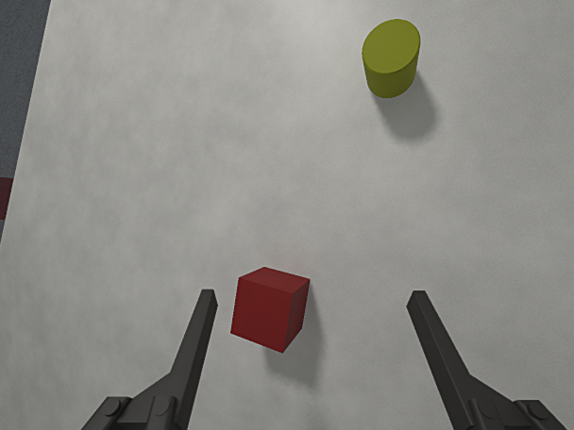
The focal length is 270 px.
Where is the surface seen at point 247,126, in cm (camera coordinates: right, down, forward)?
(-3.0, -6.8, 21.0)

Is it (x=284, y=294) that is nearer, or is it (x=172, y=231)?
(x=284, y=294)

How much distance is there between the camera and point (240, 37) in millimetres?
211

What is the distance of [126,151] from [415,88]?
0.820 feet

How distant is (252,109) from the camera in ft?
0.68

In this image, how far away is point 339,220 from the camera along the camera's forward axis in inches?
7.27

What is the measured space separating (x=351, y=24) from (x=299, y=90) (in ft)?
0.17

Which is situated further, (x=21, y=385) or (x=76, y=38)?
(x=21, y=385)

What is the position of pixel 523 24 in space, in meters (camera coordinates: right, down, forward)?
(0.130, -0.104, 0.147)

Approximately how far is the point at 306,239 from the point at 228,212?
67 mm

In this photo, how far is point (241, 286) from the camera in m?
0.17

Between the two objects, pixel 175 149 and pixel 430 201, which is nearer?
pixel 430 201

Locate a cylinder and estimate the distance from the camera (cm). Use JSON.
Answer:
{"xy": [391, 57], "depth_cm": 14.1}

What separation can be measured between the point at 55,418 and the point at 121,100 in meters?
0.35

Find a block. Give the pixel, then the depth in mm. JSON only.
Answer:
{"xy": [270, 307], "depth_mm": 164}

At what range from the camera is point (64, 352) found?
0.962ft

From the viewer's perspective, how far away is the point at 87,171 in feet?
0.91

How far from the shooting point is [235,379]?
0.22m

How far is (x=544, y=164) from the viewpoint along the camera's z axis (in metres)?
0.14
